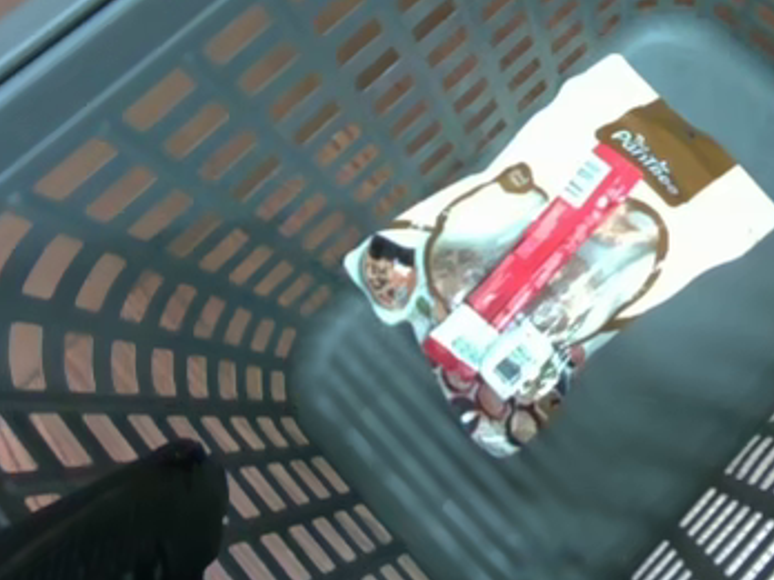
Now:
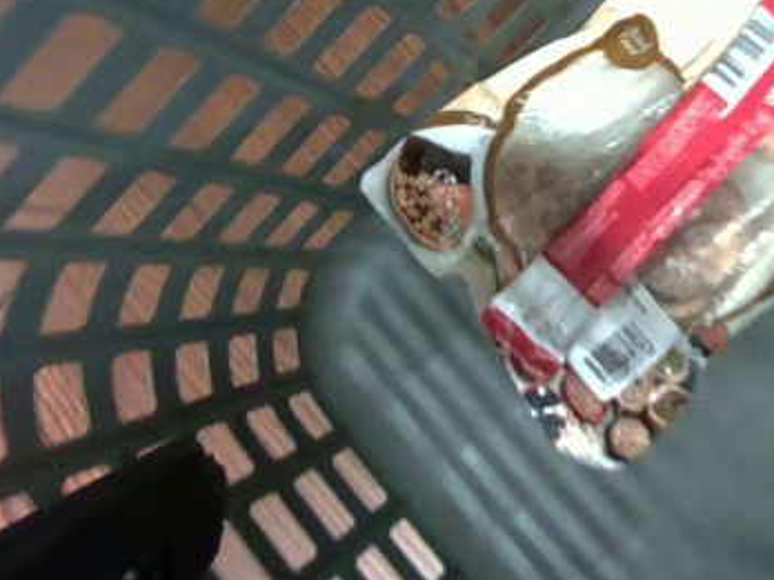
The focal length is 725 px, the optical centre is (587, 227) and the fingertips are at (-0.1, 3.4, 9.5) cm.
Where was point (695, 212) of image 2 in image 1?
[558, 273]
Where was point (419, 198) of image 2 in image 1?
[380, 274]
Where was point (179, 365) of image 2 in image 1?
[193, 383]
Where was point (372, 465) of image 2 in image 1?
[338, 469]
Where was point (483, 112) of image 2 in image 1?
[422, 221]
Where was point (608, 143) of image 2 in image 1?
[504, 236]
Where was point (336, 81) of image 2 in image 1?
[342, 188]
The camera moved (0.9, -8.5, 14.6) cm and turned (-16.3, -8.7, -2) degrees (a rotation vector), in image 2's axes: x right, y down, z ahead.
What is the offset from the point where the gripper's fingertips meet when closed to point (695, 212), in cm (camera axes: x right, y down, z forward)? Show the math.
In image 1: (558, 273)
Lens distortion: small
With the camera's turn undone = (558, 273) rotated by (16.3, 8.7, 2) degrees = (672, 64)
Parallax in y = 64 - 212 = -148 px
Pixels from centre = 64 - 227 = -163 px
Depth = (focal length × move down - pixels from centre × move ahead) / parallax = (725 × (-8.5) - (-163) × 14.6) / (-148) = (-6162.5 - (-2379.8)) / (-148) = -3782.7 / (-148) = 25.6 cm
Right of the camera = (x - centre x) × depth / focal length = (695 - 587) × 25.6 / 725 = 3.8 cm
Down from the camera = (y - centre y) × depth / focal length = (212 - 227) × 25.6 / 725 = -0.5 cm
Offset = (right, down, depth) - fingertips = (3.8, -0.5, 25.6) - (-0.1, 3.4, 9.5) = (3.9, -3.9, 16.1) cm
Between the fingers? no
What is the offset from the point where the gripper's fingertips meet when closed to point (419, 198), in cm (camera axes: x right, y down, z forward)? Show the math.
In image 1: (380, 274)
Lens distortion: small
With the camera's turn undone = (380, 274) rotated by (16.3, 8.7, 2) degrees = (494, 61)
Parallax in y = 61 - 198 = -137 px
Pixels from centre = 61 - 227 = -166 px
Depth = (focal length × move down - pixels from centre × move ahead) / parallax = (725 × (-8.5) - (-166) × 14.6) / (-137) = (-6162.5 - (-2423.6)) / (-137) = -3738.9 / (-137) = 27.3 cm
Right of the camera = (x - centre x) × depth / focal length = (419 - 587) × 27.3 / 725 = -6.3 cm
Down from the camera = (y - centre y) × depth / focal length = (198 - 227) × 27.3 / 725 = -1.1 cm
Offset = (right, down, depth) - fingertips = (-6.3, -1.1, 27.3) - (-0.1, 3.4, 9.5) = (-6.2, -4.5, 17.8) cm
Between the fingers? no
